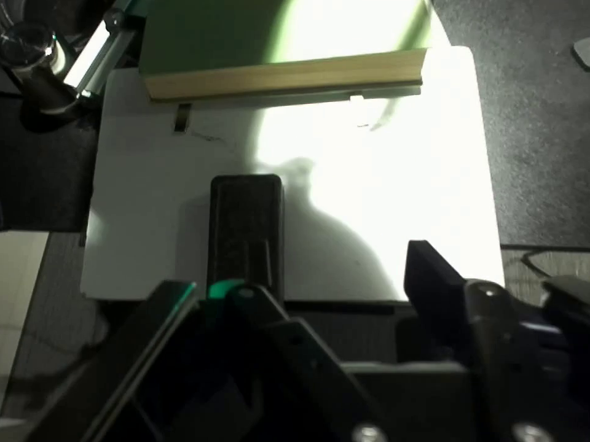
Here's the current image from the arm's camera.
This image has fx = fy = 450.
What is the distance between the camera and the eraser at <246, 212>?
Looks like 309 millimetres.
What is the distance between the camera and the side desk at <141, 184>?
Looks like 351 millimetres.
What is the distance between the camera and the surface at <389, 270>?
Looks like 320 millimetres.
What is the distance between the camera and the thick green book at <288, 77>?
Looks like 342 millimetres.
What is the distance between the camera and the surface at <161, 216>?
Looks like 342 millimetres.
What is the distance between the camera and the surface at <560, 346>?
Looks like 119 millimetres.
